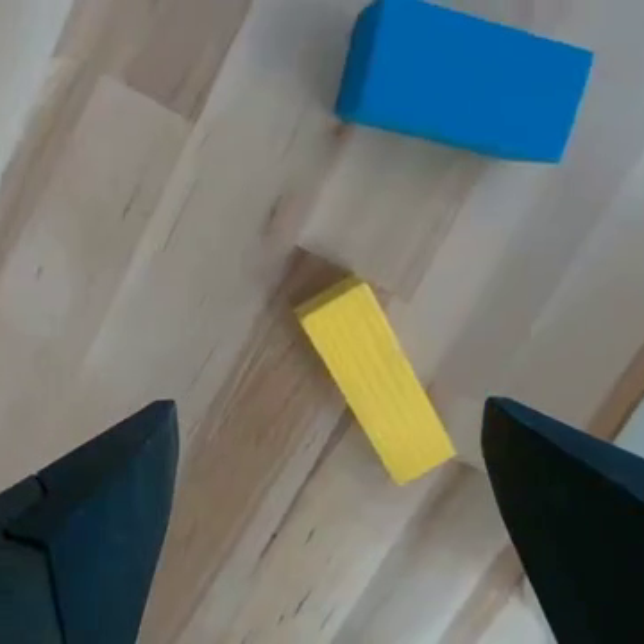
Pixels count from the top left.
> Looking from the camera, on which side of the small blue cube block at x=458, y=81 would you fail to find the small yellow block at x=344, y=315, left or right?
right
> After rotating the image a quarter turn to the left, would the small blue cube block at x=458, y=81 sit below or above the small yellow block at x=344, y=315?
above
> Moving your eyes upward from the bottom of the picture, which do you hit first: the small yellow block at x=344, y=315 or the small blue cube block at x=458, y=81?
the small yellow block
